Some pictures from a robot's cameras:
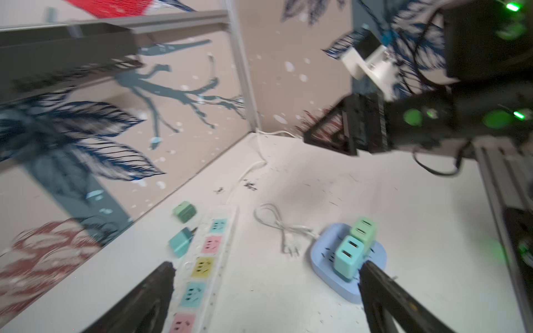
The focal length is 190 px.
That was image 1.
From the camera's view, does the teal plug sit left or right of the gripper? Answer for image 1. left
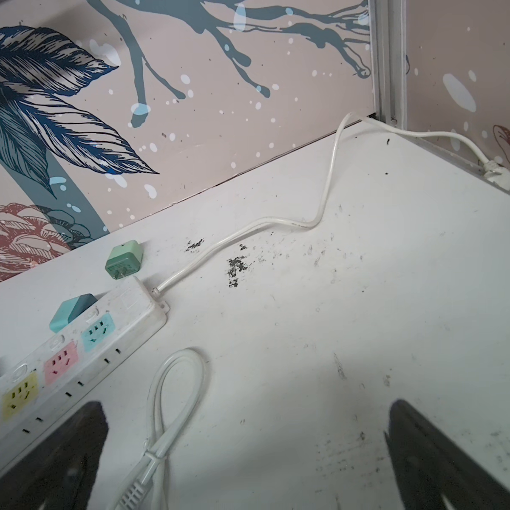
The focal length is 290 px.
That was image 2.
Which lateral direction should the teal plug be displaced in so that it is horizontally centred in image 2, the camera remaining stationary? right
